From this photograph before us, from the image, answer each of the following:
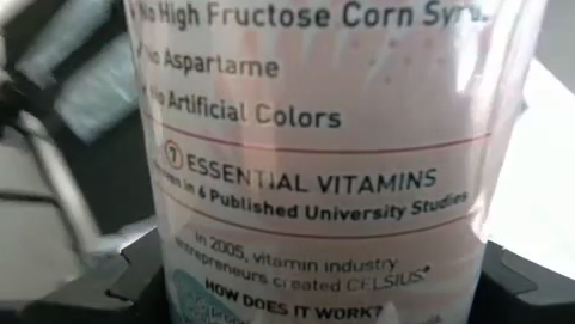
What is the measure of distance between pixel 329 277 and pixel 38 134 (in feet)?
8.966

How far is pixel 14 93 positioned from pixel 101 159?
67.62 inches

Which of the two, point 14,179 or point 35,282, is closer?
point 35,282

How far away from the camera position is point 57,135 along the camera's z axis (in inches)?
91.24

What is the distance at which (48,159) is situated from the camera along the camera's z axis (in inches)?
88.81

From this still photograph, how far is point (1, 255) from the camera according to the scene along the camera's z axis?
1.607 m

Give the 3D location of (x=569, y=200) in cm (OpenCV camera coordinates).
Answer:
(164.3, 22.3, 233.9)

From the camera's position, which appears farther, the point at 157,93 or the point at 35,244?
the point at 35,244

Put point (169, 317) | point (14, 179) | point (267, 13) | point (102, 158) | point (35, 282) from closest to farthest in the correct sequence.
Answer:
point (267, 13) → point (169, 317) → point (35, 282) → point (14, 179) → point (102, 158)

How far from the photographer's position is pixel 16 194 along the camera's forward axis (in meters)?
1.896

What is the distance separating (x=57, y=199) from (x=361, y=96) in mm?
2505

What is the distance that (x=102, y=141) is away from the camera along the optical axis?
2269 millimetres

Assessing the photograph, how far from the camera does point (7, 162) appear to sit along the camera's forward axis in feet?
6.514

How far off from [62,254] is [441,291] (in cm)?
226.5

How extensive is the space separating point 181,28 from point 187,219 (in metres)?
0.027

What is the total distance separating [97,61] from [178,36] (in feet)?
2.638

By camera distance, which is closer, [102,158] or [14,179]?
[14,179]

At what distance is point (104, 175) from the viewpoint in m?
2.266

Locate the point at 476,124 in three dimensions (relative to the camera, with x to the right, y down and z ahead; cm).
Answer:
(2.4, -0.5, 5.0)

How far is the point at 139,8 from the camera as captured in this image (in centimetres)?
5.0

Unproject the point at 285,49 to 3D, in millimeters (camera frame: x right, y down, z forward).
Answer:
(0, -13, 44)

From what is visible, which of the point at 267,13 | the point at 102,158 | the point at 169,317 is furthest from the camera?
the point at 102,158

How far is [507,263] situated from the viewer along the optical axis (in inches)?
2.82
